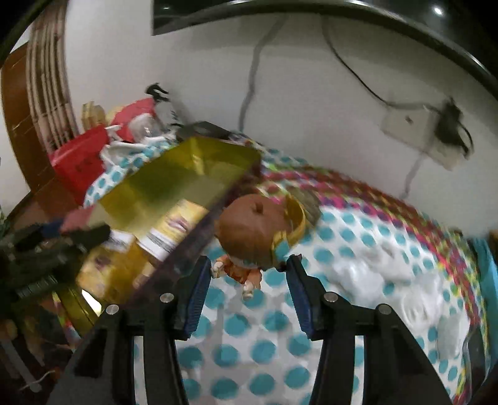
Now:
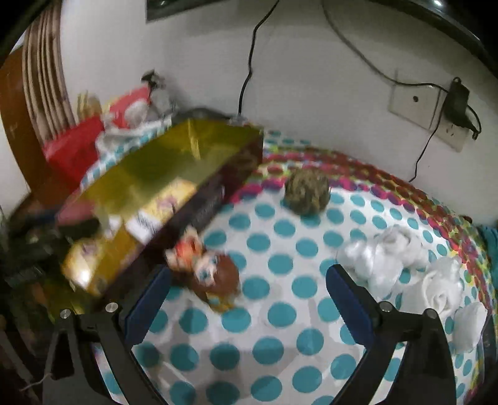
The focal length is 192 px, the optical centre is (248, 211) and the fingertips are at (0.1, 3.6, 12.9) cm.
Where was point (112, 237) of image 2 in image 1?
[125, 251]
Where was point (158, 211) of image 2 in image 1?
[169, 229]
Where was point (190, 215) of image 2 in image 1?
[198, 233]
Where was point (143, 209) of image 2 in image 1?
[154, 227]
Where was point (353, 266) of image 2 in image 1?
[340, 280]
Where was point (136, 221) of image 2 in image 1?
[148, 237]
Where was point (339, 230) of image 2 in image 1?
[328, 247]
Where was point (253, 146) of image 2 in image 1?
[255, 167]
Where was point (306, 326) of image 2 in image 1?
[297, 332]
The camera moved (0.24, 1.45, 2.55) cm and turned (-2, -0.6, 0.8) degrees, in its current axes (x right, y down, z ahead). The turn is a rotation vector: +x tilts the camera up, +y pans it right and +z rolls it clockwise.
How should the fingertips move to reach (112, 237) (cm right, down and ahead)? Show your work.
In image 1: (125, 251)
Lens distortion: too large to triangulate
Depth by eye ≈ 15.3 cm
Right of the camera ≈ -13.4 cm
Down from the camera ≈ 2.5 cm
From the fingertips = (right, down, depth) - fingertips = (-13.4, 2.5, 15.3) - (0.1, 3.6, 12.9) = (-13.5, -1.1, 2.4) cm
Would the fingertips close on that exact spot? no
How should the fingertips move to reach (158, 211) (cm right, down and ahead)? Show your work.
In image 1: (169, 229)
Lens distortion: too large to triangulate
Depth by eye ≈ 17.6 cm
Right of the camera ≈ -9.0 cm
Down from the camera ≈ -0.1 cm
From the fingertips = (right, down, depth) - fingertips = (-9.0, -0.1, 17.6) - (0.1, 3.6, 12.9) = (-9.1, -3.7, 4.7) cm
Would the fingertips close on that exact spot? no
